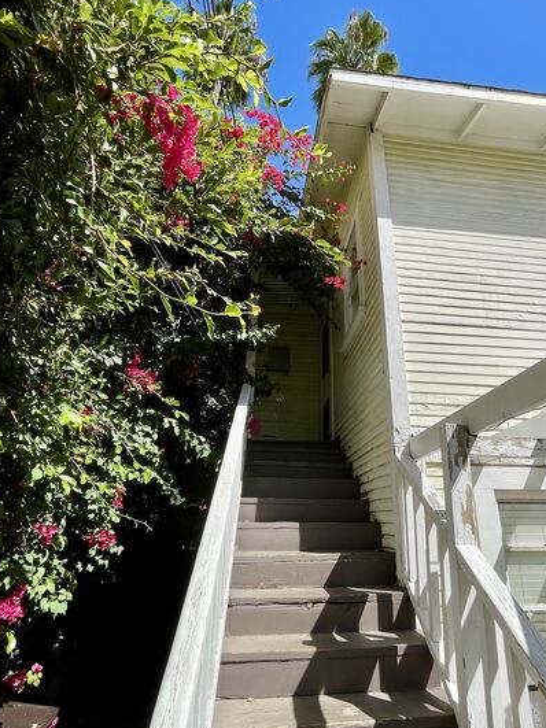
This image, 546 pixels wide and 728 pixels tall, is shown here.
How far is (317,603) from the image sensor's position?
9.04 feet

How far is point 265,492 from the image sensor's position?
13.3 ft

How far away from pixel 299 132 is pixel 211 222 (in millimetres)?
652

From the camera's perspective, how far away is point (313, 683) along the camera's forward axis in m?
2.29

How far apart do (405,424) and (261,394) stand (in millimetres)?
1861

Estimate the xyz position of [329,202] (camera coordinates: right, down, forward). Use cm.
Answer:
(69, -191, 517)

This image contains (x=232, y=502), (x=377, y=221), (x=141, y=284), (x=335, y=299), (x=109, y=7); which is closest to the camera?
(x=109, y=7)

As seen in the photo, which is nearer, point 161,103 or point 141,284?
point 161,103

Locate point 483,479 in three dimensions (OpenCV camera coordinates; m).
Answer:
(1.62, 0.89, 3.14)

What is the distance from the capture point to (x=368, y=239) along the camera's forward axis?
461cm

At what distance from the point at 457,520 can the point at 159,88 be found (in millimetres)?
2408

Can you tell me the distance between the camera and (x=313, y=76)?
42.5 feet

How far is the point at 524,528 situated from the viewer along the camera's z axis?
3.13 metres

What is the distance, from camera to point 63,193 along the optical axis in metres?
1.68

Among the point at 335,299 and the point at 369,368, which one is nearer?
the point at 369,368

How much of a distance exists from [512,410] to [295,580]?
2056mm

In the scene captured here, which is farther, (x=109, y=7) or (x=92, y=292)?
(x=92, y=292)

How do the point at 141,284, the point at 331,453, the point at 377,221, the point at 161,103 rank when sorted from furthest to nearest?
the point at 331,453, the point at 377,221, the point at 141,284, the point at 161,103

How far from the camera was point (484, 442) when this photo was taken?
2419mm

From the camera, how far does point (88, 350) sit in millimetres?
2789

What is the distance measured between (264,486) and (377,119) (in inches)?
152

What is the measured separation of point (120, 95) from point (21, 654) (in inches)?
152

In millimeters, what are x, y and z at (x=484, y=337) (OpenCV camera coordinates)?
(1943, -235, 3810)
